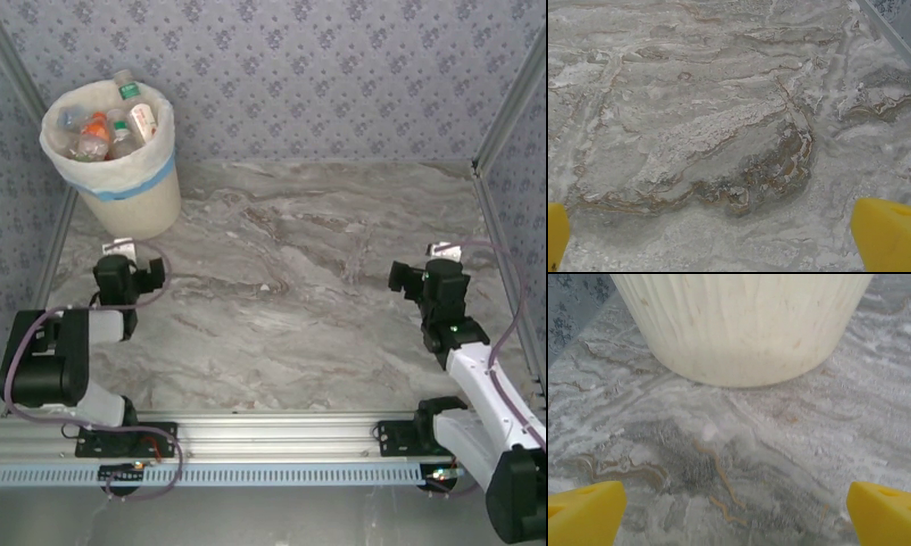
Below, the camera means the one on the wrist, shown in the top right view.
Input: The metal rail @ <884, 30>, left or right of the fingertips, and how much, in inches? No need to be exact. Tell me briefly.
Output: 8 in to the right, more or less.
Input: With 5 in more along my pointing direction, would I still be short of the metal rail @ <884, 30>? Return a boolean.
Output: true
